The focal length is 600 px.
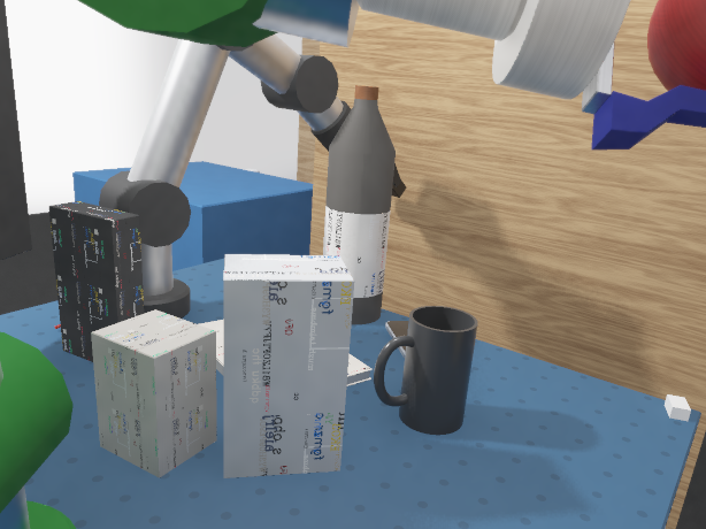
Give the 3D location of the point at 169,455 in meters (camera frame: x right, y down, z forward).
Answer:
(-0.151, 0.158, 0.488)

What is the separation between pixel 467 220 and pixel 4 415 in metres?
0.843

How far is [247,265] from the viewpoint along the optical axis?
0.473 metres

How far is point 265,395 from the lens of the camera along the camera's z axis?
47.2 centimetres

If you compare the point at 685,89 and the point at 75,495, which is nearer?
the point at 685,89

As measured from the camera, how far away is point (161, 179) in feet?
2.432

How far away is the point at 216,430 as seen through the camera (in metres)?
0.554

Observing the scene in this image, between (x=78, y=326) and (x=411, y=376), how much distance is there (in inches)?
14.62

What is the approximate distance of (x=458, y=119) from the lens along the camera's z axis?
3.343 feet

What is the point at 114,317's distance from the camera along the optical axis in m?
0.628

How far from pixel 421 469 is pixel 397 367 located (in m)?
0.195

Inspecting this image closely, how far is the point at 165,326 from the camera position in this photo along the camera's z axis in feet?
1.664

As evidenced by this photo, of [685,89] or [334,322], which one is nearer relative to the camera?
[685,89]

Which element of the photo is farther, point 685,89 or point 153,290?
point 153,290

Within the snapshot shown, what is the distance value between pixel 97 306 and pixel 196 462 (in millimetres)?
227

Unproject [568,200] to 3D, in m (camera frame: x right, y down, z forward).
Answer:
(0.340, -0.100, 0.936)

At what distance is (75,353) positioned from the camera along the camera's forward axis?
0.675 meters
